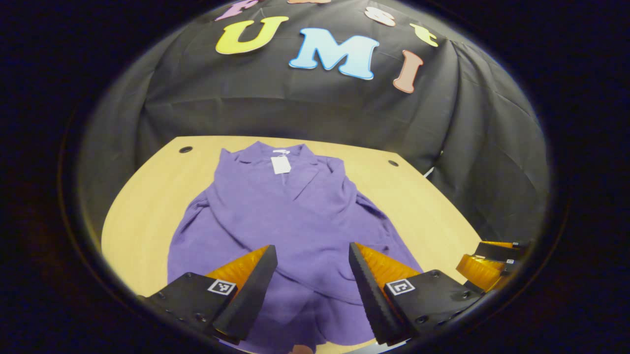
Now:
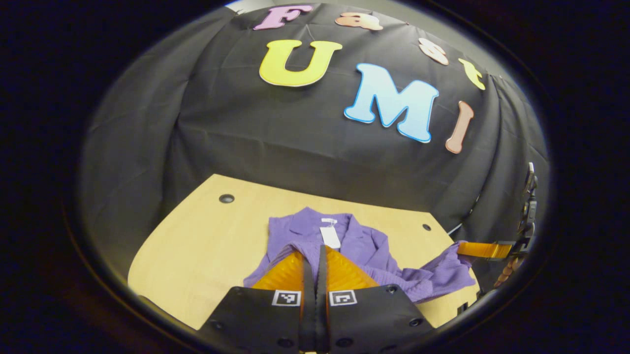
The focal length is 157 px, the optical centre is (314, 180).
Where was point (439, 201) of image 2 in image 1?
[403, 140]
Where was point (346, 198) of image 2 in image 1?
[305, 137]
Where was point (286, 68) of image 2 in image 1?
[239, 40]
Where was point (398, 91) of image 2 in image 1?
[338, 44]
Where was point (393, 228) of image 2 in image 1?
[355, 161]
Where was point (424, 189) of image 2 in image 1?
[383, 127]
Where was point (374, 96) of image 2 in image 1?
[315, 49]
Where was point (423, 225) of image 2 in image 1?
[389, 161]
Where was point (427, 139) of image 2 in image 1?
[370, 77]
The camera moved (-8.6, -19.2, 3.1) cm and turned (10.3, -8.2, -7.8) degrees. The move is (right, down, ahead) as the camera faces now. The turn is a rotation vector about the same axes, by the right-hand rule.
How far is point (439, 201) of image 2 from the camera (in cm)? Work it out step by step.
In image 1: (403, 140)
Lens distortion: too large to triangulate
Estimated depth ≈ 74.3 cm
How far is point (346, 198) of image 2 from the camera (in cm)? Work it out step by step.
In image 1: (305, 137)
Lens distortion: too large to triangulate
Estimated depth ≈ 76.9 cm
